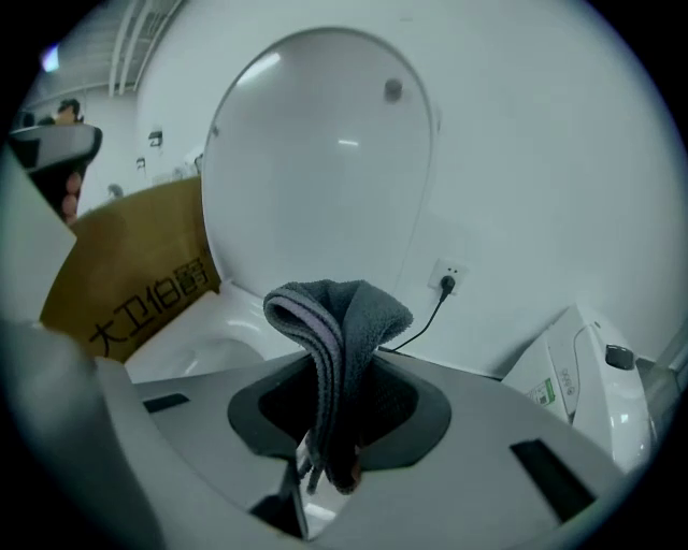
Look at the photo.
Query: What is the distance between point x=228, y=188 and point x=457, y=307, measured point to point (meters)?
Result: approximately 0.574 m
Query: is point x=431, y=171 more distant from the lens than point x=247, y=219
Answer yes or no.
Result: yes
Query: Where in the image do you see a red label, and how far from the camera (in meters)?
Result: not found
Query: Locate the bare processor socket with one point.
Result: not in frame
